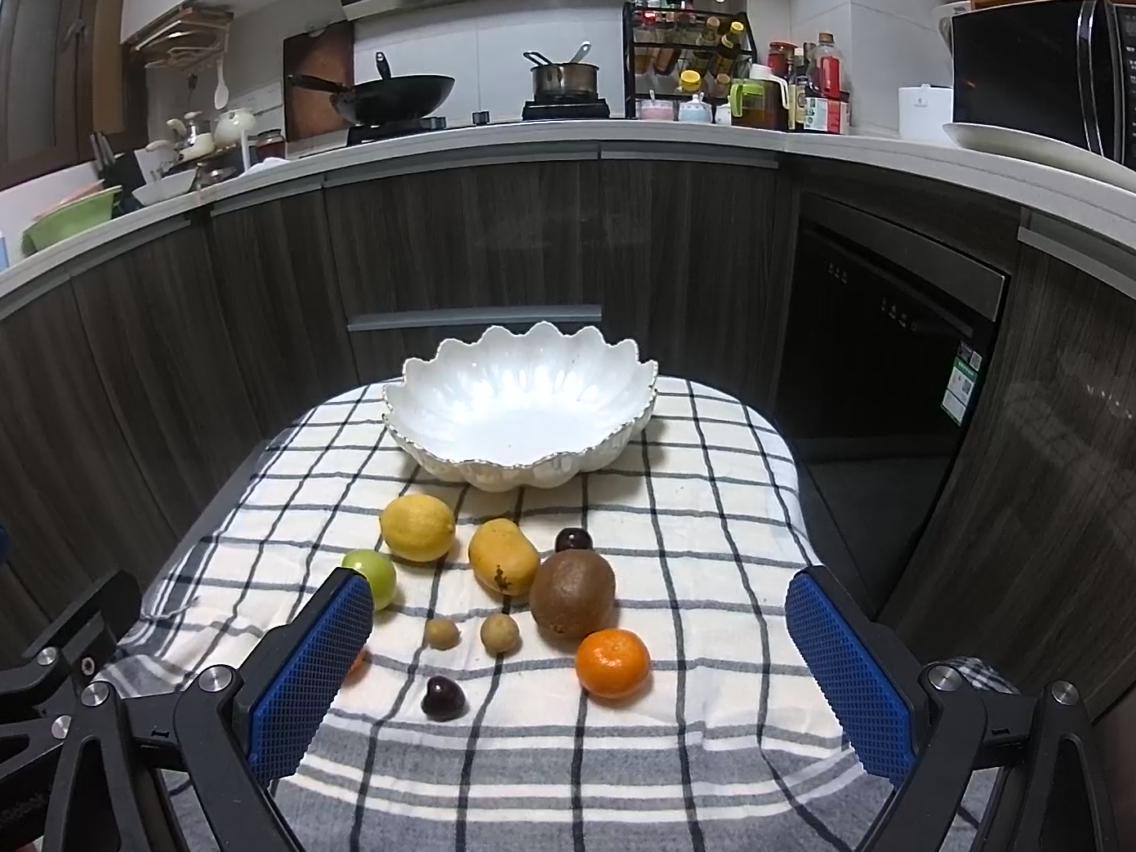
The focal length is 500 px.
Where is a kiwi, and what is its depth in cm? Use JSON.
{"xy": [572, 596], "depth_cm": 30.6}
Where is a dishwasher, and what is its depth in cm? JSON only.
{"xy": [890, 331], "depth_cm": 58.6}
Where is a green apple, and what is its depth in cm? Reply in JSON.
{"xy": [368, 559], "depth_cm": 33.2}
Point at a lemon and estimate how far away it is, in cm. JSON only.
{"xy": [414, 526], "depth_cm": 36.2}
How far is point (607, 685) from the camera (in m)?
0.267
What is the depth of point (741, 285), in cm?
99.6
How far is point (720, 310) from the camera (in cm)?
102.8
